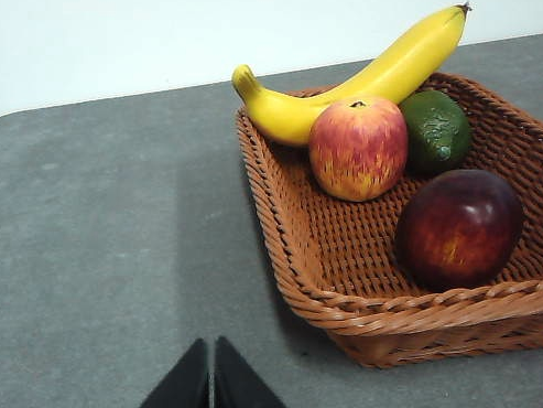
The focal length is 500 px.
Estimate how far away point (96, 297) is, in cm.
33.9
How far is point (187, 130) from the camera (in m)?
0.57
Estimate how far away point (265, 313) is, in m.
0.30
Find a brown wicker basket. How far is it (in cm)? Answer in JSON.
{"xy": [339, 276], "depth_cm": 30.9}
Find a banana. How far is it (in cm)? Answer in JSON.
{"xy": [283, 116], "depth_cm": 39.1}
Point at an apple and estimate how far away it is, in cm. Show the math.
Pixel: (359, 135)
Edges: (357, 97), (357, 201)
Size in the image = 201 - 97 = 104 px
Physical size ~ 7.4 cm
Depth = focal length * physical size / size in the image = 500 * 7.4 / 104 = 35.6 cm
